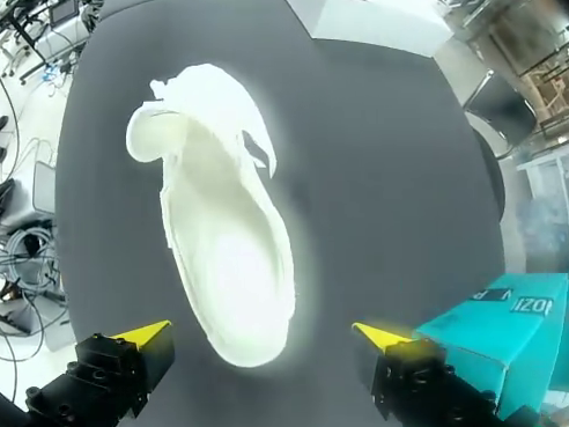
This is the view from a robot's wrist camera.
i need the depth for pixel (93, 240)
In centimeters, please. 21.5 centimeters
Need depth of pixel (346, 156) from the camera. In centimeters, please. 28.6 centimeters
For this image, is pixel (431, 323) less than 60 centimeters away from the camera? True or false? true
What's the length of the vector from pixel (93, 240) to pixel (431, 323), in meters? 0.436 meters
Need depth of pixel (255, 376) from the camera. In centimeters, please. 22.0 centimeters
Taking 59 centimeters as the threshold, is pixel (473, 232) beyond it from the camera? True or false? false
